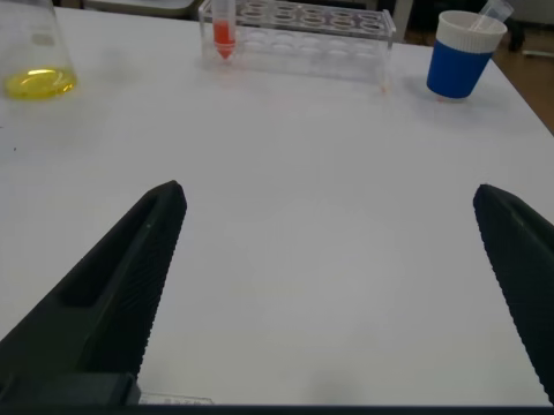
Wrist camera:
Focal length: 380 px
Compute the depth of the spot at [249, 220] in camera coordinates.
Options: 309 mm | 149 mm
309 mm
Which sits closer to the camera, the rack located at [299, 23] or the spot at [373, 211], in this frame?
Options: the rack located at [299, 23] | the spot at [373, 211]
the spot at [373, 211]
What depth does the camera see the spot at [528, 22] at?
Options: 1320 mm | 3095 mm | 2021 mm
3095 mm
